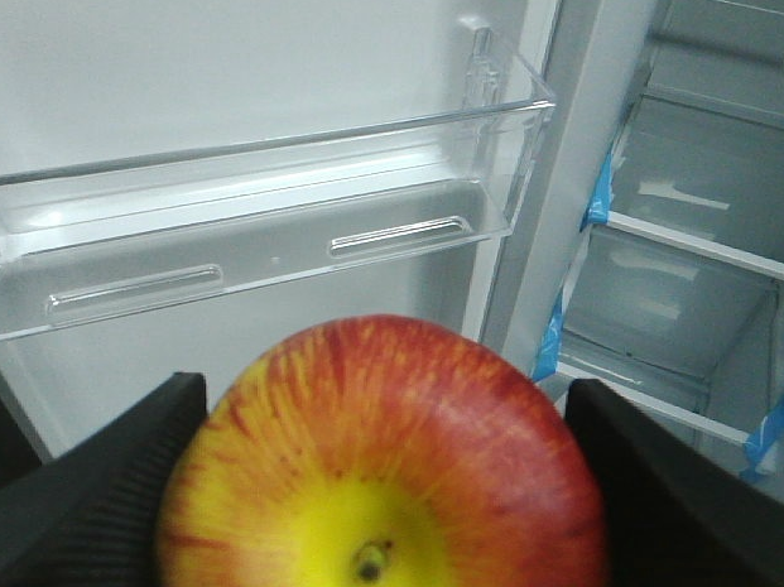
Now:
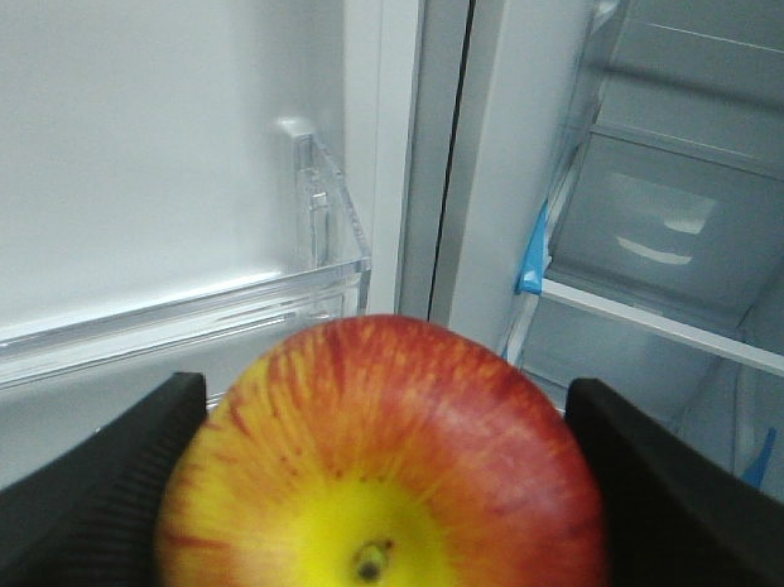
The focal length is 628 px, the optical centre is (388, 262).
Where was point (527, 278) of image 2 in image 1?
[594, 209]
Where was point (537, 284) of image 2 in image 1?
[603, 215]
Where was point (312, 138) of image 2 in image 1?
[489, 29]
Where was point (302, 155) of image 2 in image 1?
[477, 44]
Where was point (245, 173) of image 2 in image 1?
[433, 59]
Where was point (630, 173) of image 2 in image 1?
[672, 133]
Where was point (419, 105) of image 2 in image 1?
[559, 11]
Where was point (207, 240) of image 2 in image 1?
[398, 114]
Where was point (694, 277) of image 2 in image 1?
[729, 231]
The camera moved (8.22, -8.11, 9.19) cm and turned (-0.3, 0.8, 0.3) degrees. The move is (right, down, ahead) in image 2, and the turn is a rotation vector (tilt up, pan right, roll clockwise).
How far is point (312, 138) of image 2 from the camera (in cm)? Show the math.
In image 1: (489, 29)
Lens distortion: small
Corrected for the turn = (489, 29) rotated by (0.3, -0.8, -0.3) degrees = (479, 25)
Parallax in x = 479 - 312 = 167 px
Pixels from centre = 479 - 388 = 91 px
Depth = (focal length * move right - pixels from centre * move ahead) / parallax = (628 * 8.22 - 91 * 9.19) / 167 = (5162.16 - 836.29) / 167 = 4325.87 / 167 = 25.9 cm
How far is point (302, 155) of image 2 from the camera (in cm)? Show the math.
In image 1: (477, 44)
Lens distortion: small
Corrected for the turn = (477, 44) rotated by (0.3, -0.8, -0.3) degrees = (467, 40)
Parallax in x = 467 - 302 = 165 px
Pixels from centre = 467 - 388 = 79 px
Depth = (focal length * move right - pixels from centre * move ahead) / parallax = (628 * 8.22 - 79 * 9.19) / 165 = (5162.16 - 726.01) / 165 = 4436.15 / 165 = 26.9 cm
